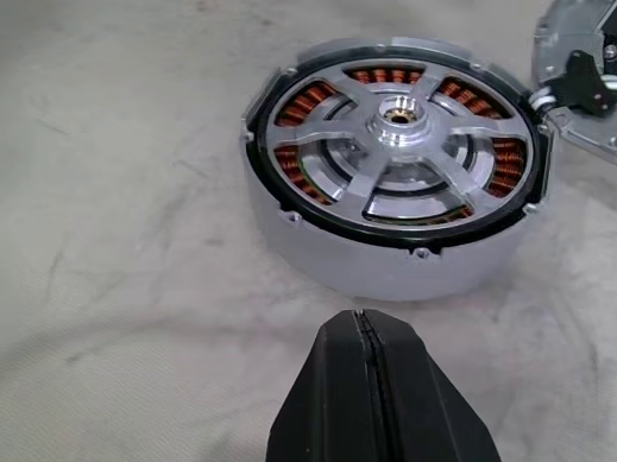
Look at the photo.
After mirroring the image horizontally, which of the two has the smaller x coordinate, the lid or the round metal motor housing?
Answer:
the lid
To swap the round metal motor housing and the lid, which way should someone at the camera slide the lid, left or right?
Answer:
left
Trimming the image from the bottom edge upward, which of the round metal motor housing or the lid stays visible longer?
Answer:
the lid
